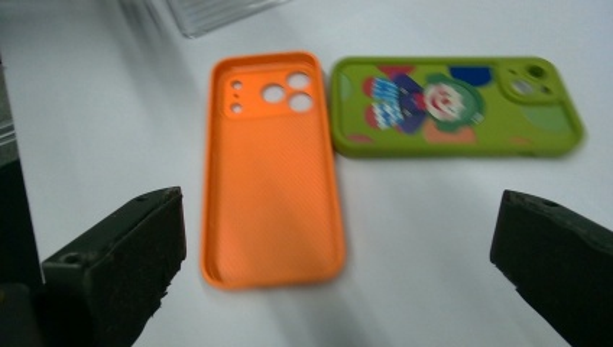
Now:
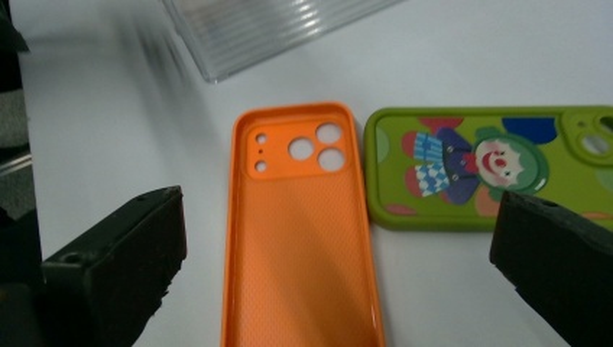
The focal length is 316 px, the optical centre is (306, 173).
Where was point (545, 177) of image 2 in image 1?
[483, 113]
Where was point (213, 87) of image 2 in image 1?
[190, 41]
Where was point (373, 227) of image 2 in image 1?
[336, 156]
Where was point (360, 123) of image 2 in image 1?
[326, 72]
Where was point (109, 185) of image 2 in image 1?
[89, 127]
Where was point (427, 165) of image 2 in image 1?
[384, 103]
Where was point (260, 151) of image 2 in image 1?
[236, 95]
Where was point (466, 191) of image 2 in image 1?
[416, 124]
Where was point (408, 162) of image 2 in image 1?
[367, 101]
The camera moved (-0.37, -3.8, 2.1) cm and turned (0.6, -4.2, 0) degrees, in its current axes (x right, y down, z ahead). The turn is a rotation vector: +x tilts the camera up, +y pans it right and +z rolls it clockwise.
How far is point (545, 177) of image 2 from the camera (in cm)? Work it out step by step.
In image 1: (483, 113)
Lens distortion: small
With the camera's turn undone = (483, 113) rotated by (-0.6, 4.2, 0) degrees = (514, 114)
Shift in y = 114 − 177 = -63 px
Pixels from centre = 114 − 173 = -59 px
Depth = (focal length × move down − pixels from centre × move ahead) / shift = (316 × (-3.8) − (-59) × 2.1) / (-63) = (-1200.8 − (-123.9)) / (-63) = -1076.9 / (-63) = 17.1 cm
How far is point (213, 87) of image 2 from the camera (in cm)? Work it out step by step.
In image 1: (190, 41)
Lens distortion: small
With the camera's turn undone = (190, 41) rotated by (-0.6, 4.2, 0) degrees = (216, 48)
Shift in y = 48 − 87 = -39 px
Pixels from centre = 48 − 173 = -125 px
Depth = (focal length × move down − pixels from centre × move ahead) / shift = (316 × (-3.8) − (-125) × 2.1) / (-39) = (-1200.8 − (-262.5)) / (-39) = -938.3 / (-39) = 24.1 cm
